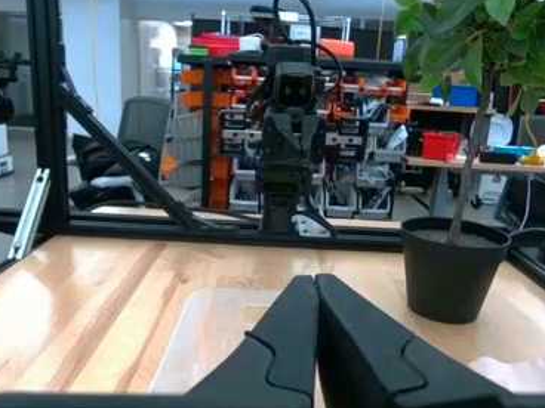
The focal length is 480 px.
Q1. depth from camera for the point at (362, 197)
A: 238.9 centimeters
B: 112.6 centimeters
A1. A

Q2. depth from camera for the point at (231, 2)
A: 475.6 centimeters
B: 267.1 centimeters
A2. A

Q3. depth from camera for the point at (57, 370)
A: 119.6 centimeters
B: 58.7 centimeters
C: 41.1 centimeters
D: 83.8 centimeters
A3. C

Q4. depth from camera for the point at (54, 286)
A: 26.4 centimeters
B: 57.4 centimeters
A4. B

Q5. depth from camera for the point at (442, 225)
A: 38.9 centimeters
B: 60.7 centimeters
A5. B

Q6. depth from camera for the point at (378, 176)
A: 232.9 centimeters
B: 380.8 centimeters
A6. A

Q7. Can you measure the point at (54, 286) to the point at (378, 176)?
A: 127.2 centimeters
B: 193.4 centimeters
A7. B

